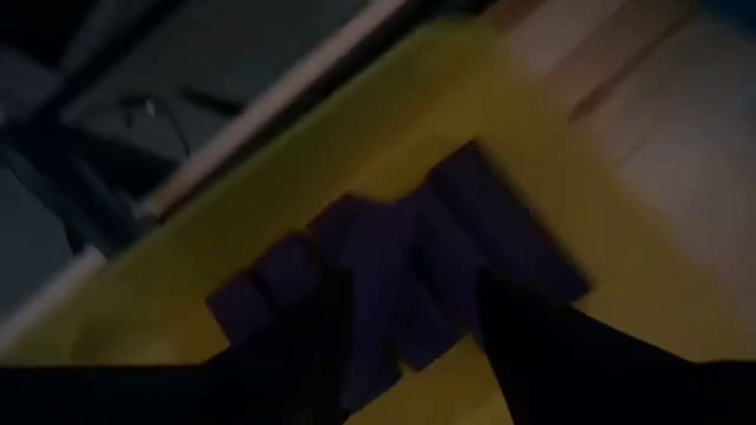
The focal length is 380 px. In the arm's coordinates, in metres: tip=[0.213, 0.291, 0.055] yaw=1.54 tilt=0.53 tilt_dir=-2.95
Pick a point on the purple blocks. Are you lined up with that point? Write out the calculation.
Purple blocks: pixel (402, 266)
Spot straight below the gripper: (419, 282)
Offset right in the picture ~ -0.005 m
Offset up in the picture ~ 0.006 m
Picture right, in the arm's axes = (cos(yaw), sin(yaw)) = (cos(1.54), sin(1.54)) = (0.031, 1.000)
Picture up, in the arm's axes = (-sin(yaw), cos(yaw)) = (-1.000, 0.031)
Move = offset right * picture right + offset up * picture up = -0.005 * (0.031, 1.000) + 0.006 * (-1.000, 0.031) = (-0.006, -0.005) m
Goal = tip + move = (0.213, 0.291) + (-0.006, -0.005) = (0.207, 0.286) m
Distance to move = sqrt((-0.006)**2 + (-0.005)**2) = 0.008 m
Lined up (within 0.02 m)? 0.008 < 0.02, so yes
